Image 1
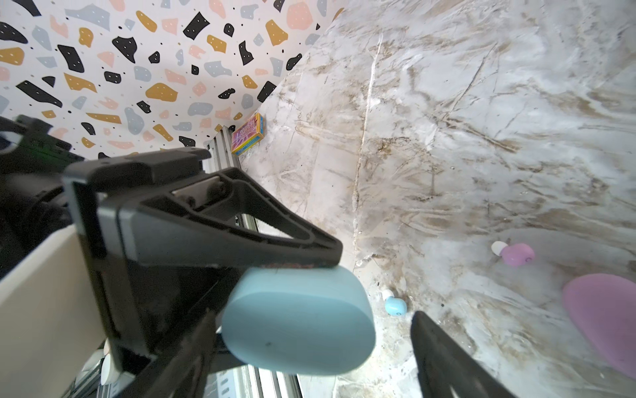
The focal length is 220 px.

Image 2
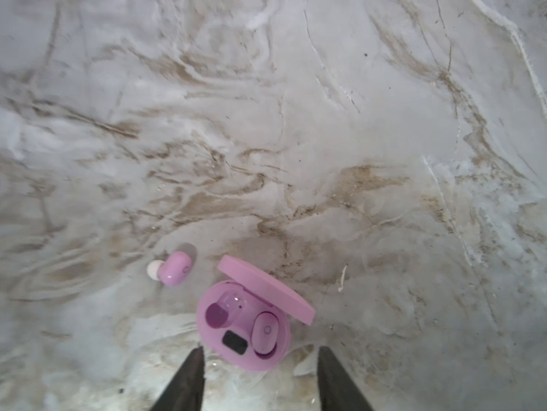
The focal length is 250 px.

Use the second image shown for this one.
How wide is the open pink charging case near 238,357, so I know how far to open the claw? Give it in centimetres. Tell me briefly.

Something like 5.8 cm.

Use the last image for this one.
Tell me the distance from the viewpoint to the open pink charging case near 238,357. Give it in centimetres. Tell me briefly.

I'd estimate 14.7 cm.

